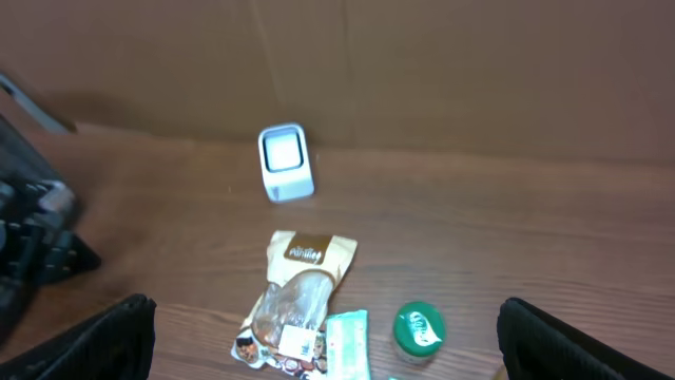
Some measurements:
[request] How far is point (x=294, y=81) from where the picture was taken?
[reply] 62.2 centimetres.
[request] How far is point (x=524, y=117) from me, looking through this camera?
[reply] Roughly 59.4 centimetres.
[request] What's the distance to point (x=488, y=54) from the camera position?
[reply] About 50.9 centimetres.
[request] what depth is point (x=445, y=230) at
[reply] I'd say 60.0 centimetres.
